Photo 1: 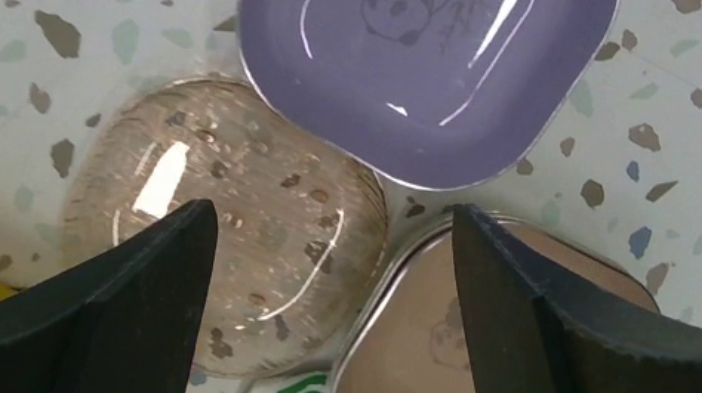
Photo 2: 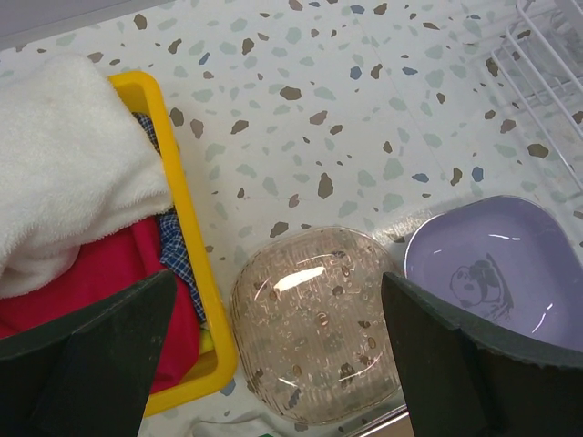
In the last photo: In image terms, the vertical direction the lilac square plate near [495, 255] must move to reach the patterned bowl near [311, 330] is down.
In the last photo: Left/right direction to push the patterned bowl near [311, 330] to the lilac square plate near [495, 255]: right.
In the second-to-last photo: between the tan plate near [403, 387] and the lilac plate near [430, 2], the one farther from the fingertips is the tan plate.
